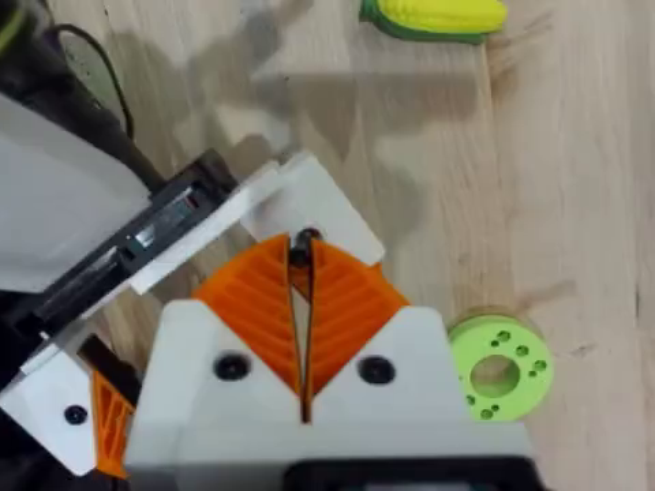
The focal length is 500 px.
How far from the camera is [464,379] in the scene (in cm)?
40.0

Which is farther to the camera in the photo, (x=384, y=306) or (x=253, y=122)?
(x=253, y=122)

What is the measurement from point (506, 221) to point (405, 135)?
0.332 ft

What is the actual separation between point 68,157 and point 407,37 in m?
0.26

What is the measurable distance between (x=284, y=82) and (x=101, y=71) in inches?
5.09

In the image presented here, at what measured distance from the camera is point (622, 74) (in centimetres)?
35.5

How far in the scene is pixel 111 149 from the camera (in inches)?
7.30

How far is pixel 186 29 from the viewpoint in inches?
13.21

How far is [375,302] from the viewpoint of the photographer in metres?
0.17

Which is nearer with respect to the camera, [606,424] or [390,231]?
[390,231]

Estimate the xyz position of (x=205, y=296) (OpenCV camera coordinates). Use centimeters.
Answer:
(-4.1, 1.7, 16.5)

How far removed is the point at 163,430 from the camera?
0.386 ft

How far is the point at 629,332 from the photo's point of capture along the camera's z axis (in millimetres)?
415

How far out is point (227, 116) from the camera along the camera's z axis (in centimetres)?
35.4

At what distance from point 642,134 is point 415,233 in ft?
0.56

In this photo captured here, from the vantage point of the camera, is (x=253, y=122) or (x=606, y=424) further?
(x=606, y=424)

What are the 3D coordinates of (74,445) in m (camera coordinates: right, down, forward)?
(-0.114, 0.091, 0.219)

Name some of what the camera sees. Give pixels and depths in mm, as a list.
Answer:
- small dark screw (306, 244): 194 mm
